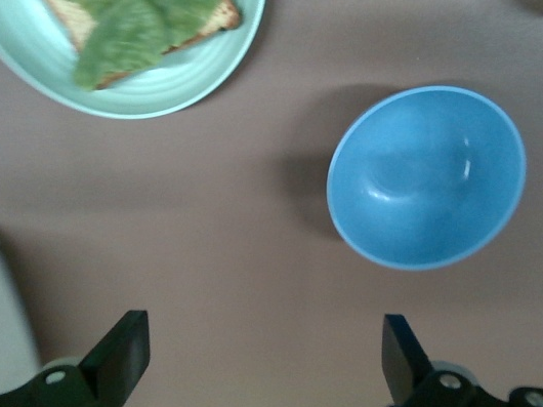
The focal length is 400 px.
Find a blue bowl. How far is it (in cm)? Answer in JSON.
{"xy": [425, 182], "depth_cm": 31.2}
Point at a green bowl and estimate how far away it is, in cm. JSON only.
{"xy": [2, 3], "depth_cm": 26.3}
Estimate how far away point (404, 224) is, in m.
0.315
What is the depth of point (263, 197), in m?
0.336
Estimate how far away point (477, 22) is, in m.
0.284
